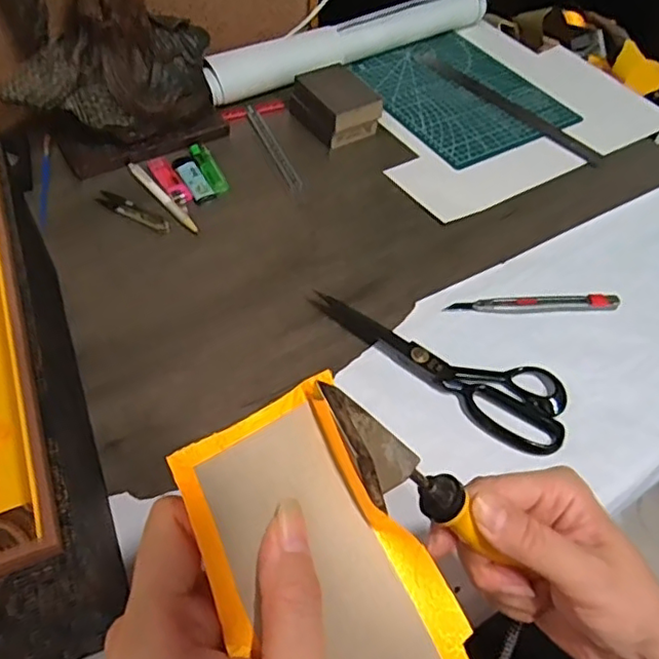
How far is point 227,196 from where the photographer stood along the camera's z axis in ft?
2.259

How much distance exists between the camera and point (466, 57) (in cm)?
90.4

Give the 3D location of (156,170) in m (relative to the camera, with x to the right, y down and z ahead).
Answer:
(-0.198, -0.182, 0.706)

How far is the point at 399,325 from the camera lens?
1.908ft

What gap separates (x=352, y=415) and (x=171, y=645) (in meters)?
0.098

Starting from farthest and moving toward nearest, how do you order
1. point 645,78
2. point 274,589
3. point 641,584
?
1. point 645,78
2. point 641,584
3. point 274,589

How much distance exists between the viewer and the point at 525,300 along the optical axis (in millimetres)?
594

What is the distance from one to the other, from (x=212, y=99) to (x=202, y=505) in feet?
2.236

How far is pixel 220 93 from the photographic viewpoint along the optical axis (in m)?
0.777

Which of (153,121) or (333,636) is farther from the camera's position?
(153,121)

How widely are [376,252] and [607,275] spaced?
23.5 centimetres

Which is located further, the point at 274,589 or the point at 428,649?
the point at 428,649

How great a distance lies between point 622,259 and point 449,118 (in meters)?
0.296

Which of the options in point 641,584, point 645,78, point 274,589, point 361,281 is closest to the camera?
point 274,589

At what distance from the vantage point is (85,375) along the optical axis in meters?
0.526

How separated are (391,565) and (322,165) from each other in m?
0.570

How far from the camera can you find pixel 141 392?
51.8cm

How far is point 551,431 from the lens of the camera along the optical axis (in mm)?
507

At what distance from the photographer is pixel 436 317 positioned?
582mm

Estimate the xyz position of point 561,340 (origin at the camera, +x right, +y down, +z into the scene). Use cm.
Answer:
(21.3, 1.0, 56.3)

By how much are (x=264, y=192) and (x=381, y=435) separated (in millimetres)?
502

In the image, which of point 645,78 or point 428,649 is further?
point 645,78

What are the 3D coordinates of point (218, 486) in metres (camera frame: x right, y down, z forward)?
(-0.037, 0.052, 0.205)
